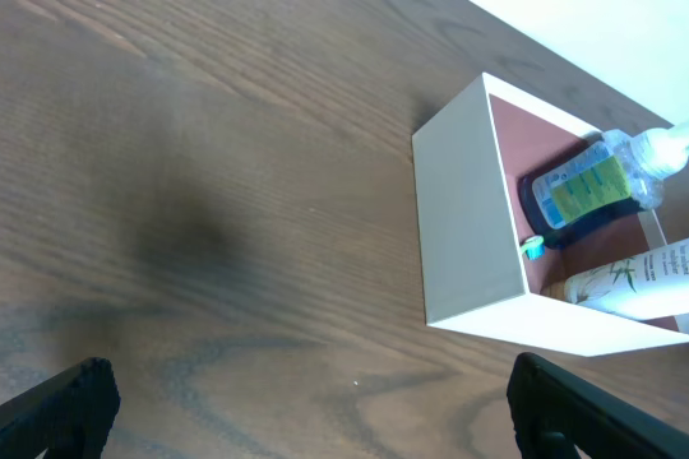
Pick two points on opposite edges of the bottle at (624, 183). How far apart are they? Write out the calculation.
Real span ≈ 7.3 cm
Edges: (603, 134), (636, 212)
Apparent span = sqrt((636 - 603)^2 + (212 - 134)^2) = 85 px
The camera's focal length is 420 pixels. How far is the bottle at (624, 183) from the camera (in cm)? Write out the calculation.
Depth = focal length * real span / apparent span = 420 * 7.3 / 85 = 36.1 cm
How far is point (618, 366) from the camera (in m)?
0.41
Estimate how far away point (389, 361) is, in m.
0.29
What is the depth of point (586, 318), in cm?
27.9
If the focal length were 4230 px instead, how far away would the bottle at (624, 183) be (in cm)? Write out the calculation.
Depth = focal length * real span / apparent span = 4230 * 7.3 / 85 = 363.3 cm
